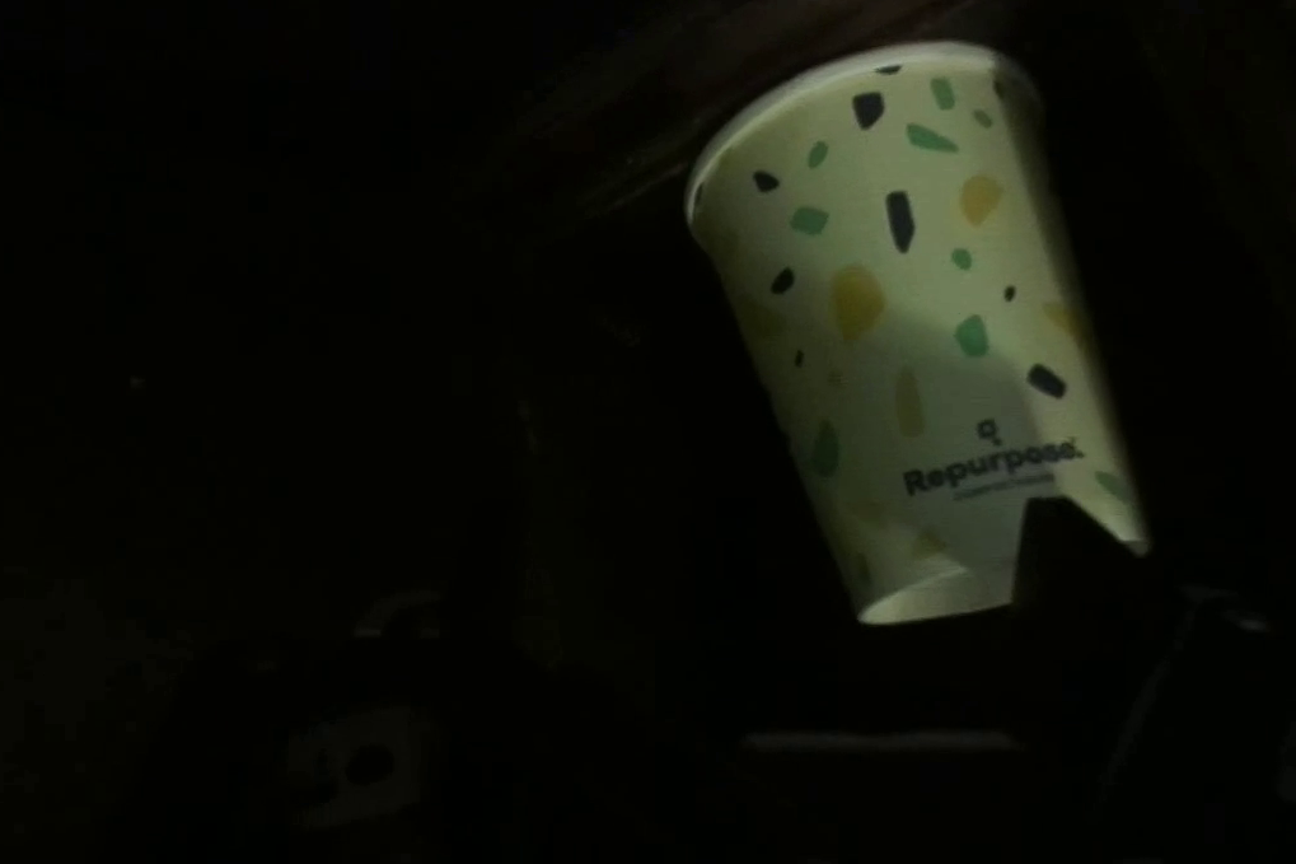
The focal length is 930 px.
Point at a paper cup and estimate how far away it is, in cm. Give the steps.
Position in the image: (874, 216)
Endpoints: (758, 372), (1076, 293)
Size in the image = √((1076 − 758)² + (372 − 293)²) = 328 px
Physical size ≈ 7.0 cm
Distance = focal length × physical size / size in the image = 930 × 7.0 / 328 = 19.8 cm
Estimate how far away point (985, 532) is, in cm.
17.9
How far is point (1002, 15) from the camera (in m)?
0.208
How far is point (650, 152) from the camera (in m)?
0.240
